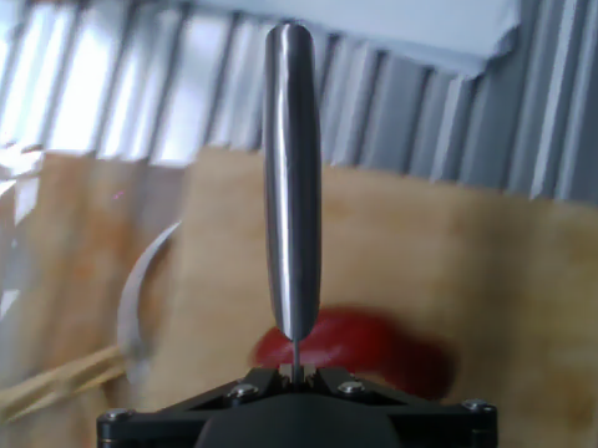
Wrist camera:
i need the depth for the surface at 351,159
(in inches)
17.3in
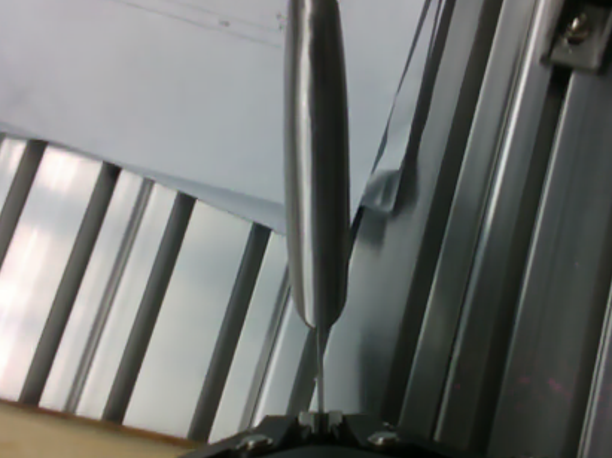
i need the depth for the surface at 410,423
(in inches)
11.5in
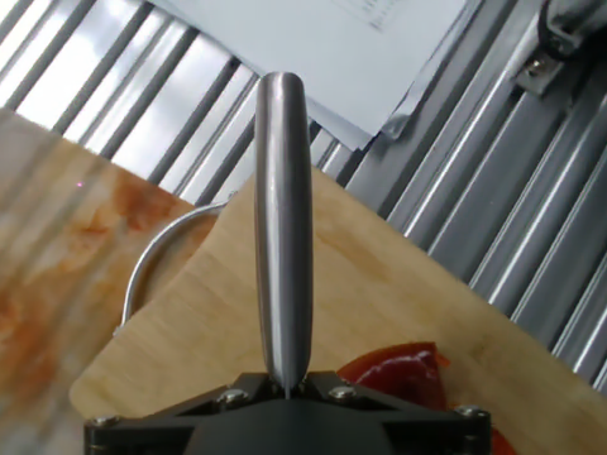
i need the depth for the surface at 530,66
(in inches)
17.5in
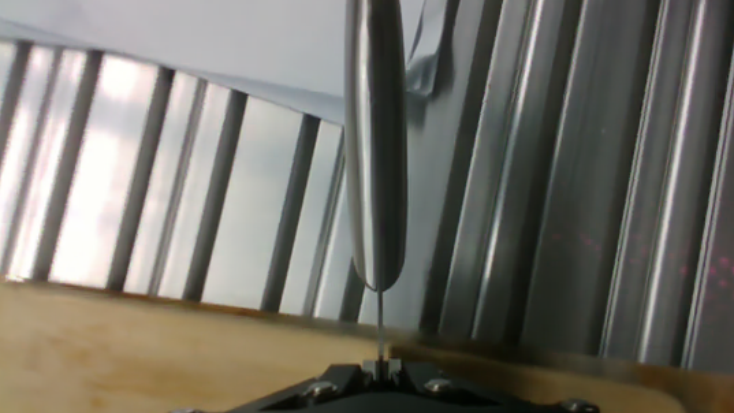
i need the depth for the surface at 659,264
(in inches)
11.6in
